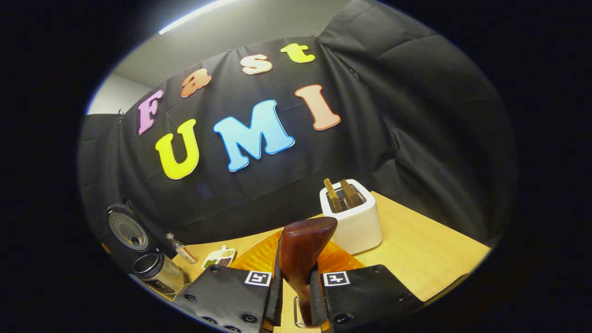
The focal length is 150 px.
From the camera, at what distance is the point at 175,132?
1.882 feet

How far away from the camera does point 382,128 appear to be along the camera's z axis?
2.244 ft

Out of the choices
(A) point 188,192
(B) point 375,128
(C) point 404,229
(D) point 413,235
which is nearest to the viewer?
(D) point 413,235

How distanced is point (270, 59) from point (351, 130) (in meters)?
0.72

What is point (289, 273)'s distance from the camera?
73 mm

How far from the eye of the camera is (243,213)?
0.66 m

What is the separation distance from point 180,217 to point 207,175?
0.35 metres

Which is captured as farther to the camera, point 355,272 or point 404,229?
point 404,229

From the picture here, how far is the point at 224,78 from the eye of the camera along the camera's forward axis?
62.5 cm

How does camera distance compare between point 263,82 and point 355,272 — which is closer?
point 355,272

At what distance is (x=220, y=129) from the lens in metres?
0.63

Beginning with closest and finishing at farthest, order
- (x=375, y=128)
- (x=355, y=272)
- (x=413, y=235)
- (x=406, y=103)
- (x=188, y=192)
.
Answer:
(x=355, y=272)
(x=413, y=235)
(x=406, y=103)
(x=188, y=192)
(x=375, y=128)

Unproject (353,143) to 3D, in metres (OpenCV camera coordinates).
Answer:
(0.297, -0.160, 0.743)

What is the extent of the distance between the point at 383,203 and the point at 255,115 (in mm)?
726

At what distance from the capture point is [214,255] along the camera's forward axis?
45.7cm

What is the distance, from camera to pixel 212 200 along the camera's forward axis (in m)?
0.63

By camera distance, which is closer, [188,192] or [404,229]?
[404,229]

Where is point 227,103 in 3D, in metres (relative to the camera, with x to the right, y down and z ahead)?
(-0.369, -0.394, 0.634)

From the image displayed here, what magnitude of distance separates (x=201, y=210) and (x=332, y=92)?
1.02m

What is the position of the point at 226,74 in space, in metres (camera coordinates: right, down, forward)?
(-0.427, -0.650, 0.628)

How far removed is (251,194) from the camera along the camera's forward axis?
66.6 cm

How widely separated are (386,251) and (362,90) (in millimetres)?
861

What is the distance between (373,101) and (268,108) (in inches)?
22.85
